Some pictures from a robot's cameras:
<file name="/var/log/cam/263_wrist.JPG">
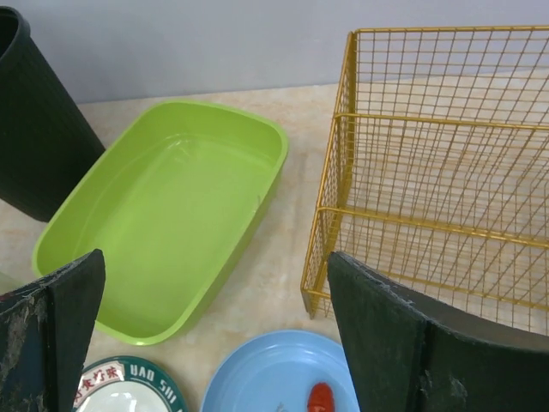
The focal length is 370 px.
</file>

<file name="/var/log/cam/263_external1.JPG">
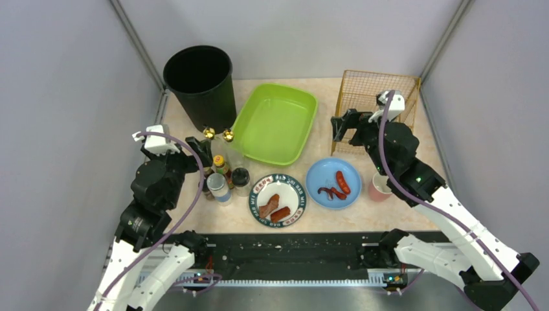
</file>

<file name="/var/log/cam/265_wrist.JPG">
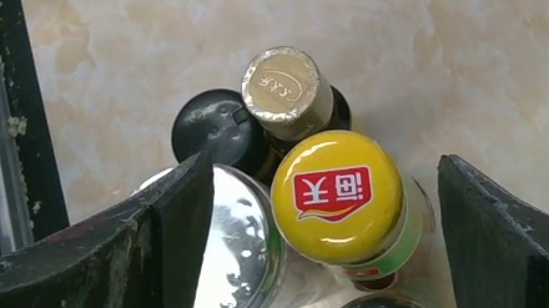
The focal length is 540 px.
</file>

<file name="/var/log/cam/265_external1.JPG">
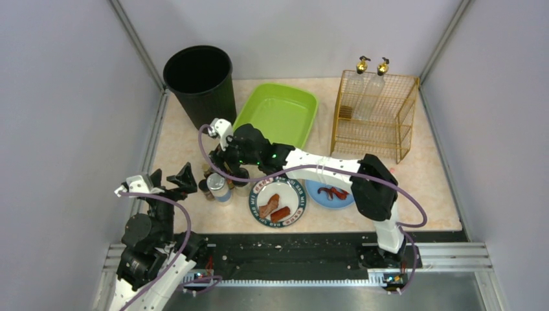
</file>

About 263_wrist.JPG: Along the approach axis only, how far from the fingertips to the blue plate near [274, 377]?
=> approx. 1.7 inches
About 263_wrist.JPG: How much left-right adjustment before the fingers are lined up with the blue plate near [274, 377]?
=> right: 2.4 inches
